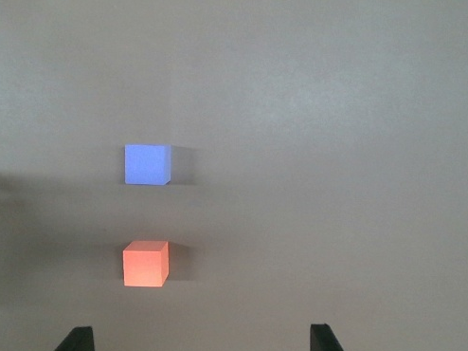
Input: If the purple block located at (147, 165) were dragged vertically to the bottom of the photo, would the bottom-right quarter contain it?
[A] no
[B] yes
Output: [A] no
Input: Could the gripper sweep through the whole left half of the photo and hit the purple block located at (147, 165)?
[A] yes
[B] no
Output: [A] yes
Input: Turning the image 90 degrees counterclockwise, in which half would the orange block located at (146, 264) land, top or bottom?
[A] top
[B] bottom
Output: [B] bottom
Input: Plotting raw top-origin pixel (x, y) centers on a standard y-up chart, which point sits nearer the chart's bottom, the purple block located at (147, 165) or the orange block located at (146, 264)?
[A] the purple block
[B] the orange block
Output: [A] the purple block
